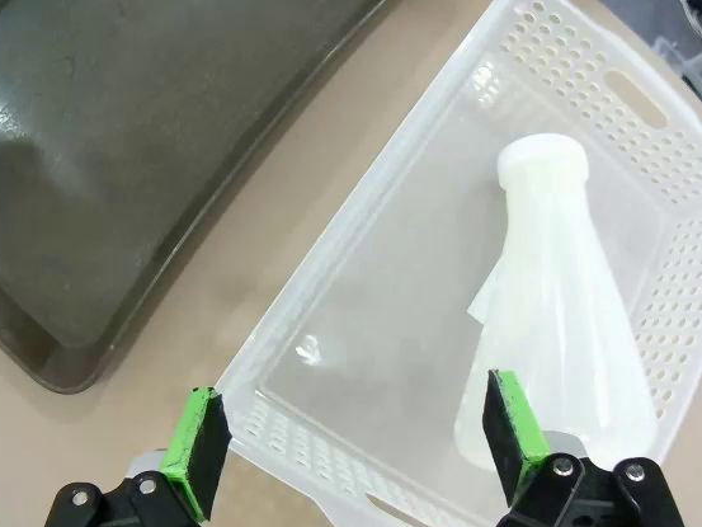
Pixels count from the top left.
Input: Which is more close to camera, the spot at (560, 93) or the spot at (75, 239)?
1: the spot at (75, 239)
2: the spot at (560, 93)
Output: 1: the spot at (75, 239)
Input: Tell me the distance between the spot at (560, 93) and the spot at (56, 255).
1: 666 mm
2: 335 mm
3: 472 mm
4: 237 mm
Output: 2: 335 mm
Input: Depth to the spot at (145, 113), please.
1: 246 mm
2: 473 mm
Output: 1: 246 mm
Input: Depth of the spot at (545, 169) from the viewer?
1: 227 mm
2: 343 mm
Output: 1: 227 mm
Input: What's the distance to the spot at (109, 371) from the camera position?
1: 141 mm
2: 230 mm
3: 86 mm
Output: 2: 230 mm
